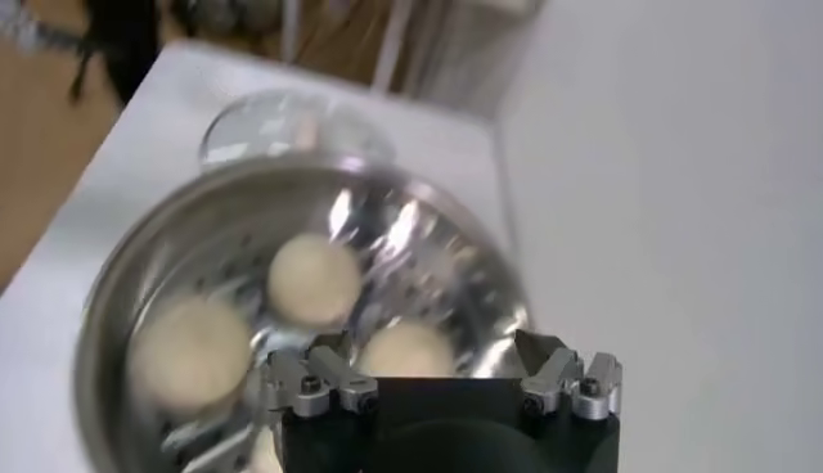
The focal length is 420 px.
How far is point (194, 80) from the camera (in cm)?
67.7
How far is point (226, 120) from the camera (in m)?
0.643
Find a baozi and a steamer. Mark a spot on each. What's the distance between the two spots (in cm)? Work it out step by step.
Baozi: at (313, 278), depth ~ 33.2 cm
Steamer: at (129, 271), depth ~ 27.3 cm
Difference in the image plane ~ 10.7 cm
Depth difference = 33.2 - 27.3 = 5.9 cm
Distance = sqrt(difference in the image plane**2 + depth difference**2) = sqrt(10.7**2 + 5.9**2) = 12.2 cm
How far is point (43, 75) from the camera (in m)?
1.449
